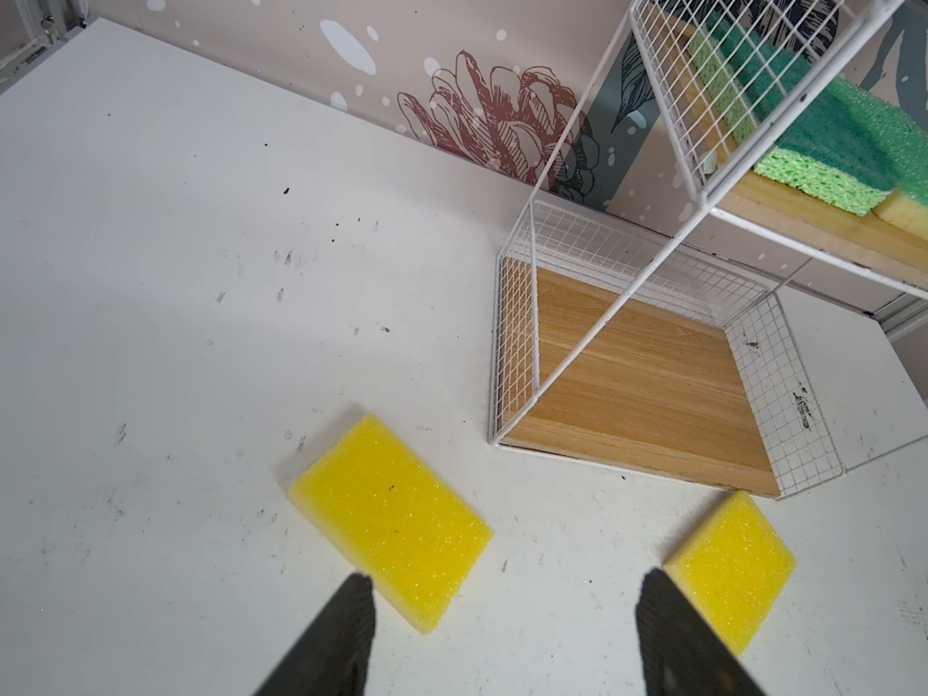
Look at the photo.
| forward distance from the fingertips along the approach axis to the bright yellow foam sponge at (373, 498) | 5.9 inches. |
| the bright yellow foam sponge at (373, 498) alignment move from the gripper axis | Left: 3.1 inches, then down: 5.1 inches. |
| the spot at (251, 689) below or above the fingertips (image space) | Below. |
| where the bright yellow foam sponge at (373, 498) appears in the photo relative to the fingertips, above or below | Above. |
